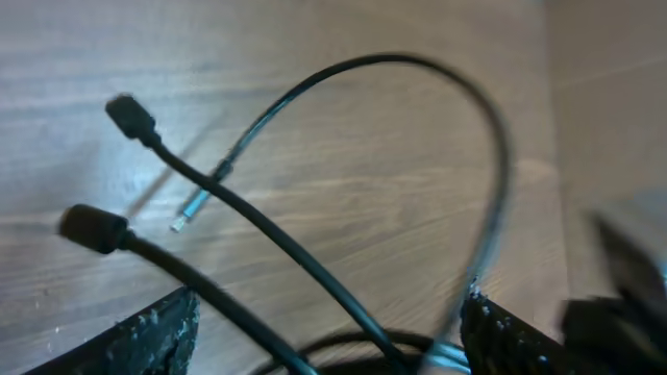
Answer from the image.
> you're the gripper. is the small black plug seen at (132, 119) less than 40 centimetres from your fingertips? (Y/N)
Y.
